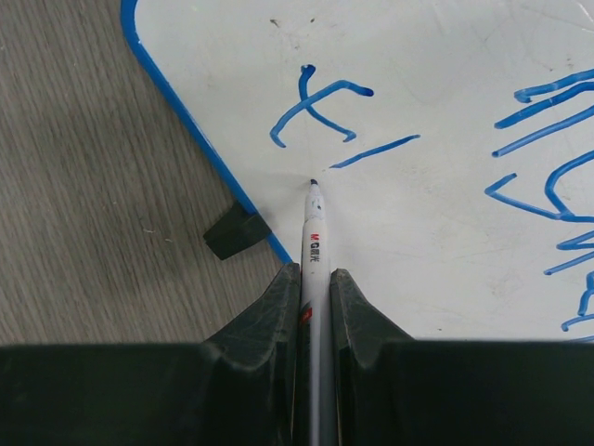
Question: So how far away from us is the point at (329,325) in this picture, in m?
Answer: About 0.112 m from the camera.

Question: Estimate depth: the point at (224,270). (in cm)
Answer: I'd say 22.5 cm.

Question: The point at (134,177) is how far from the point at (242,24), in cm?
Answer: Approximately 9.0 cm.

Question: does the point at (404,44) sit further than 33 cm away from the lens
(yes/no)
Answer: no

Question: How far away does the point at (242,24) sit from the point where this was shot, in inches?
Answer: 6.2 in, roughly.

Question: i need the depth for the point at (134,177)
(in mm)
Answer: I'd say 200 mm.

